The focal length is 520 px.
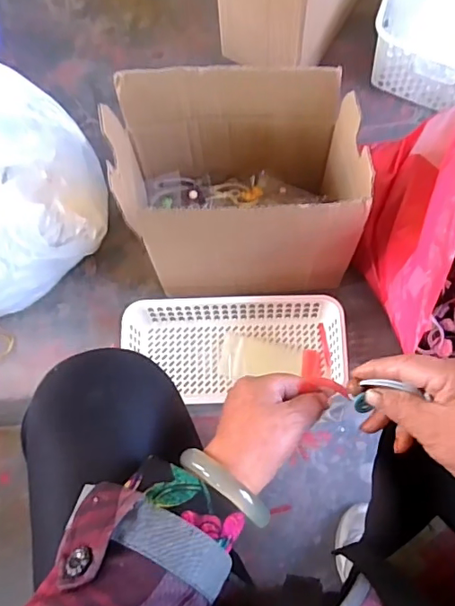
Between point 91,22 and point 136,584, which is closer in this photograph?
point 136,584

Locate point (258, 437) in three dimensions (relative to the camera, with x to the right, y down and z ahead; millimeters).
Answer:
(22, 90, 331)

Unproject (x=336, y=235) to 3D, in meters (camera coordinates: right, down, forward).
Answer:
(0.116, -0.066, 0.549)

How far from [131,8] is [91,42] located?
0.085 m

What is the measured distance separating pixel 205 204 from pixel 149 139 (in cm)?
9.0

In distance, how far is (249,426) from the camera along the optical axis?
33.9 centimetres

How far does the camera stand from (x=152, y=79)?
1.801 feet

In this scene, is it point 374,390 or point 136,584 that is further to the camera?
point 374,390

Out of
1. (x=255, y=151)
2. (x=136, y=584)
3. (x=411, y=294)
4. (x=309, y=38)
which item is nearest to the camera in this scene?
(x=136, y=584)

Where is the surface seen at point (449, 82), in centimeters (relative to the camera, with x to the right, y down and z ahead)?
(30.0, -28.8, 72.6)

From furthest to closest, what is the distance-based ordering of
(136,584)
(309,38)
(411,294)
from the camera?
1. (309,38)
2. (411,294)
3. (136,584)

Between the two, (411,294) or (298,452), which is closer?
(411,294)

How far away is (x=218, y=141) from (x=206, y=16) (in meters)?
0.332

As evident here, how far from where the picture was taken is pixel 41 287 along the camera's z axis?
0.664m

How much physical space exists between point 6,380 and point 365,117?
24.99 inches

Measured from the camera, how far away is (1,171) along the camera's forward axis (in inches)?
25.71

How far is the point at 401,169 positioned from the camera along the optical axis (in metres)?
0.648

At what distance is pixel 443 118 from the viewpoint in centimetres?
64.8

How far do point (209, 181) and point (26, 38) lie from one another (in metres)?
0.400

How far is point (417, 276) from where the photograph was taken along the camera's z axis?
1.550 ft

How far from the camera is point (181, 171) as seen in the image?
66.6 centimetres

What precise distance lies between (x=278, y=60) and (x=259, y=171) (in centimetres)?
20.2

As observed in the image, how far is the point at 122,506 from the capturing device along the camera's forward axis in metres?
0.302
